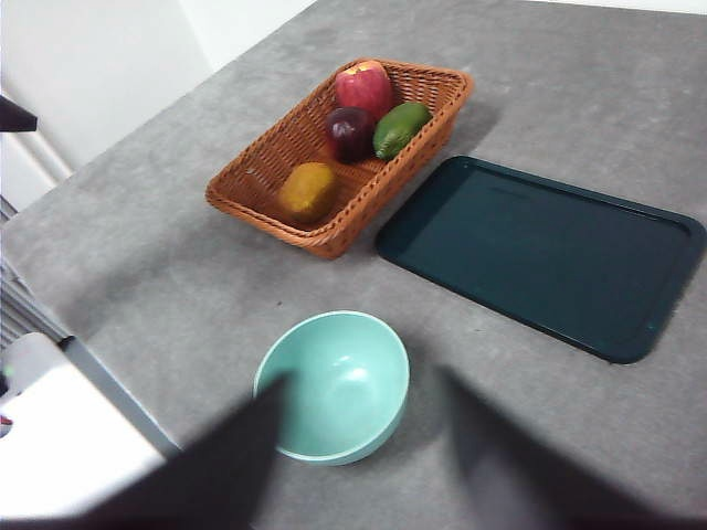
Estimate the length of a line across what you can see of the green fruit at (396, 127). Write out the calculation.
Real size ≈ 7.6 cm
Edge pixels: (374, 152), (420, 103)
Size in the image = √((420 - 374)² + (152 - 103)²) = 67 px
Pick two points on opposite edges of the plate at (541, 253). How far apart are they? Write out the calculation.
Real size ≈ 26.9 cm
Edge pixels: (418, 187), (678, 302)
Size in the image = √((678 - 418)² + (302 - 187)²) = 284 px
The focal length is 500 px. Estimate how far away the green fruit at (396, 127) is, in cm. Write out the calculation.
Distance from the camera = focal length × real size / size in the image = 500 × 7.6 / 67 = 56.7 cm
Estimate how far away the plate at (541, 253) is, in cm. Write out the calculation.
Distance from the camera = focal length × real size / size in the image = 500 × 26.9 / 284 = 47.4 cm
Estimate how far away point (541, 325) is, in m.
0.404
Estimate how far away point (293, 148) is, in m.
0.611
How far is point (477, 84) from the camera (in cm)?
65.8
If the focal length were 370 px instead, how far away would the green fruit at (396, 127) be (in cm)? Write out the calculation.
Distance from the camera = focal length × real size / size in the image = 370 × 7.6 / 67 = 42.0 cm
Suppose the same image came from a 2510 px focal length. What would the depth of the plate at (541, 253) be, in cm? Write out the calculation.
Distance from the camera = focal length × real size / size in the image = 2510 × 26.9 / 284 = 237.7 cm
